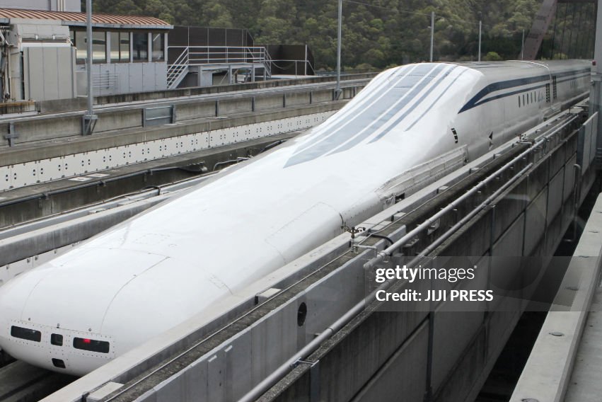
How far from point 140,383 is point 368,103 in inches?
387

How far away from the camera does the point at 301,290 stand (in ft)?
26.2

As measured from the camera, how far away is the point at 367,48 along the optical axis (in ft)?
183

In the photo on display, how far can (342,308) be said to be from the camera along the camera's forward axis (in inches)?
350

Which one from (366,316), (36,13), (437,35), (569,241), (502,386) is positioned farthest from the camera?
(437,35)

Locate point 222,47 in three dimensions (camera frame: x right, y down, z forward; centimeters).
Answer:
(-501, -982, 5164)

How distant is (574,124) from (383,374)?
1742cm

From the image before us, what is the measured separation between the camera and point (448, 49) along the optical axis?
5489 cm

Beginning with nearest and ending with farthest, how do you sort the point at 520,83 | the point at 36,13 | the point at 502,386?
the point at 502,386 → the point at 520,83 → the point at 36,13

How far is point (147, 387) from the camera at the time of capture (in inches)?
227

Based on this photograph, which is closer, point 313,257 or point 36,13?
point 313,257

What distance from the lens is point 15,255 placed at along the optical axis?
32.4 ft

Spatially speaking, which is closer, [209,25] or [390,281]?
[390,281]

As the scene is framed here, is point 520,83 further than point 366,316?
Yes

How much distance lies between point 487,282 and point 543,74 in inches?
493

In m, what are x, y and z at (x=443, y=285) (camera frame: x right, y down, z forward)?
(1.95, 1.16, 11.11)

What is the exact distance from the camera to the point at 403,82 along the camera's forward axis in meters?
15.9

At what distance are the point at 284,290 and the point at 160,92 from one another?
26.5 meters

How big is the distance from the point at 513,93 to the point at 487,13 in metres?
39.8

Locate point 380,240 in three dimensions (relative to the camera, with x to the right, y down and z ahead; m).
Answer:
(0.93, 0.46, 9.49)

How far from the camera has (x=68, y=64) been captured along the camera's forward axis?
29.9 m

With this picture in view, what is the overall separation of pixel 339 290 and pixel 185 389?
292 cm

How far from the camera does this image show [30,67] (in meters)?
29.1
